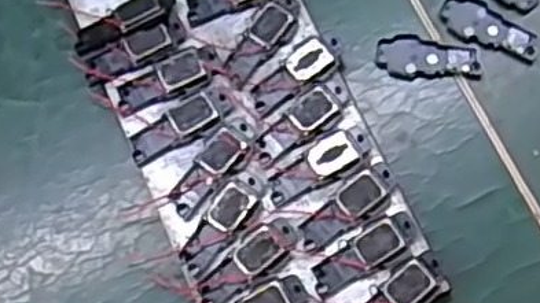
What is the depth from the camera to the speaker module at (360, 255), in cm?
27.3
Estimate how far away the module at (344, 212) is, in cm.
27.6
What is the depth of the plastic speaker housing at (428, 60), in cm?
30.0
